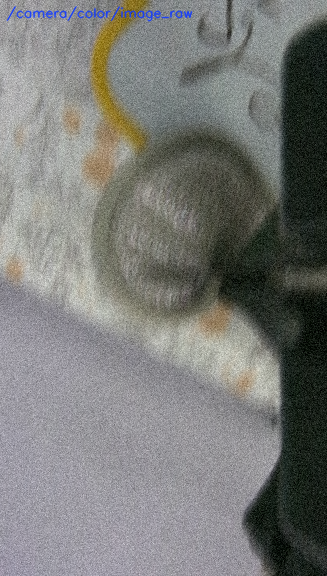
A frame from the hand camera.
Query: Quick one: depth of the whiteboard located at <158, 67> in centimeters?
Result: 13.7
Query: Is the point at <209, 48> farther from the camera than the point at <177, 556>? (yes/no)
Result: no
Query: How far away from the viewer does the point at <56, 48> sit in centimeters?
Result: 30.2
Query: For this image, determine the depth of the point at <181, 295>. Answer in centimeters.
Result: 12.9
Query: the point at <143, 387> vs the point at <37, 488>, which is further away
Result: point at <143, 387>
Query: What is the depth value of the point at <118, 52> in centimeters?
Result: 13.4
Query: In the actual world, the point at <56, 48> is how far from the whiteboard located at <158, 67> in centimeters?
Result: 22.8
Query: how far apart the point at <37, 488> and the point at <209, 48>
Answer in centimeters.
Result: 49.1
